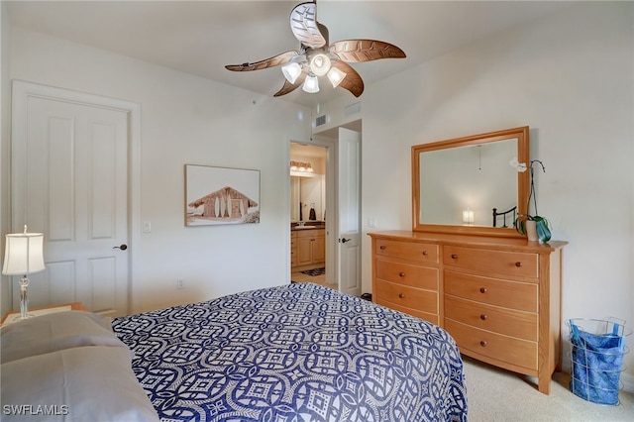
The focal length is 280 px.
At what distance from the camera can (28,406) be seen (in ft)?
2.02

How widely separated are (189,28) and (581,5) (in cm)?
301

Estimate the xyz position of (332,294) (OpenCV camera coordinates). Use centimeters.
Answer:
(11, 59, 200)

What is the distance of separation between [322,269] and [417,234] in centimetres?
331

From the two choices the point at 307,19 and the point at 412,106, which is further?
the point at 412,106

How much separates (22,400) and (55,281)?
258cm

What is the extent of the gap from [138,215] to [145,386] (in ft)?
7.85

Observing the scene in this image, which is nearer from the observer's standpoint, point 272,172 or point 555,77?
point 555,77

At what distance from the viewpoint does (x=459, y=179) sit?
2.72m

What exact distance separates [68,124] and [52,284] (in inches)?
57.5

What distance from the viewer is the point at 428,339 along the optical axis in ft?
4.43

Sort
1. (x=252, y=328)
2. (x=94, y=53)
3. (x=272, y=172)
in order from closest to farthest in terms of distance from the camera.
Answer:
(x=252, y=328) < (x=94, y=53) < (x=272, y=172)

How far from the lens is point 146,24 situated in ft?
7.68

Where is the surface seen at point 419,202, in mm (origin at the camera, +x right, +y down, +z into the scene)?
(1088, -89, 3016)

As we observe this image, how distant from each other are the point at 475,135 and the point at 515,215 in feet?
2.59

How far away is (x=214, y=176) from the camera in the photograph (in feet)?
11.2

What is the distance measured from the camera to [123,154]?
289 cm

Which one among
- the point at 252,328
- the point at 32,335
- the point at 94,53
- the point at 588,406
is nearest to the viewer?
the point at 32,335

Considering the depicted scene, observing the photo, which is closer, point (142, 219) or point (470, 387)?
point (470, 387)

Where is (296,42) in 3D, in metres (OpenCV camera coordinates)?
(-0.18, -1.53, 2.58)

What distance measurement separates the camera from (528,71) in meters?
2.32

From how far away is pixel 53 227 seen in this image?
100 inches

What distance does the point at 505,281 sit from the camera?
2031 millimetres
